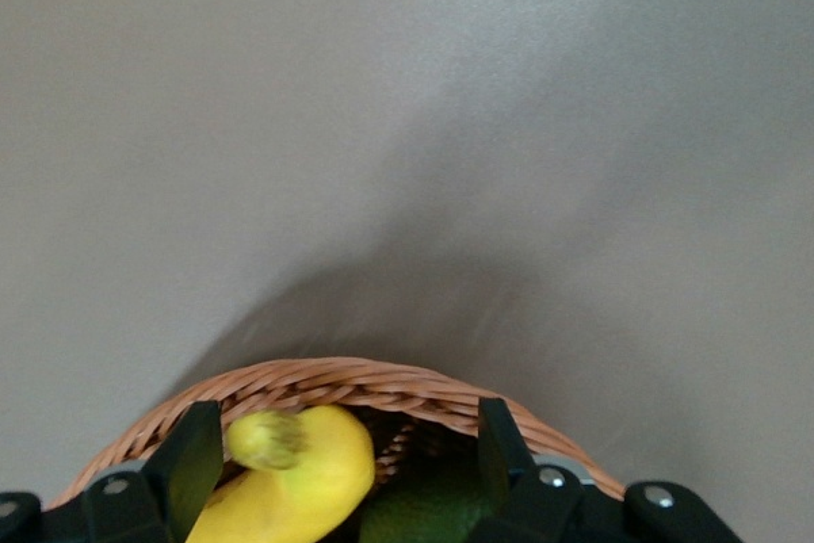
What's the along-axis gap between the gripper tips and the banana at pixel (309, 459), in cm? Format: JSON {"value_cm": 0.7}
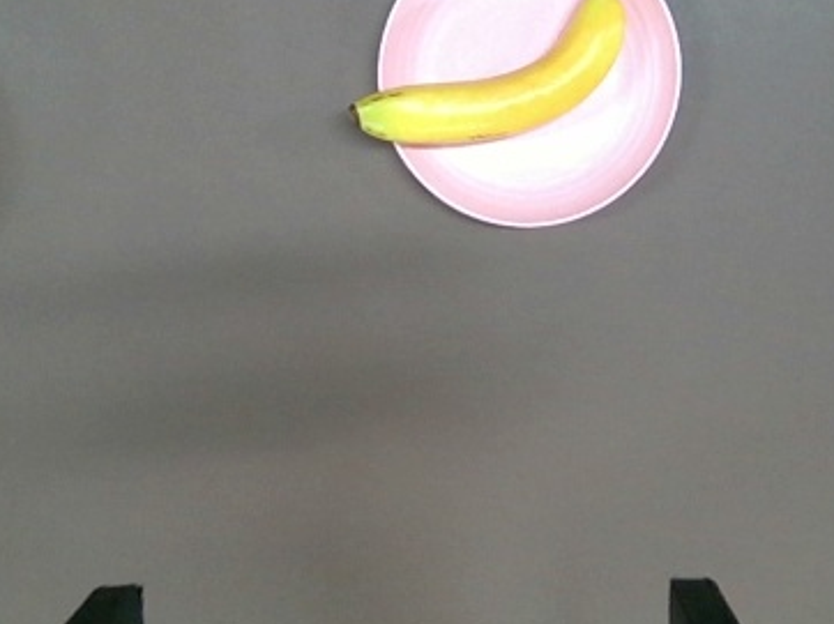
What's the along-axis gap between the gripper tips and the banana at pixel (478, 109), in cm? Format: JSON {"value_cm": 42.0}
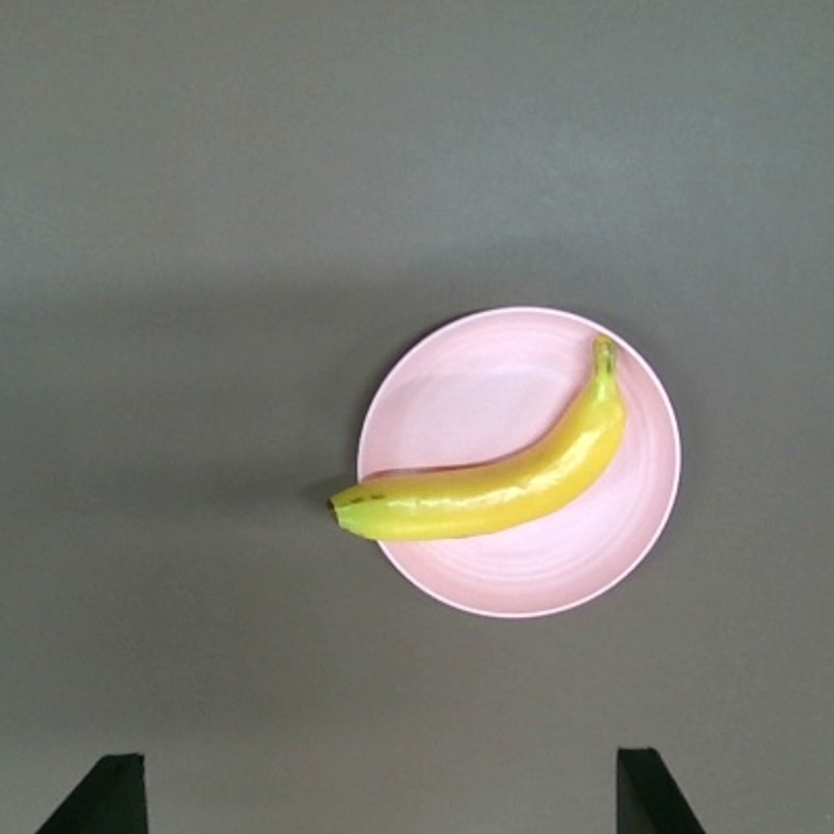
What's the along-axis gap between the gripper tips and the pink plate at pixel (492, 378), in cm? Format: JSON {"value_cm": 33.9}
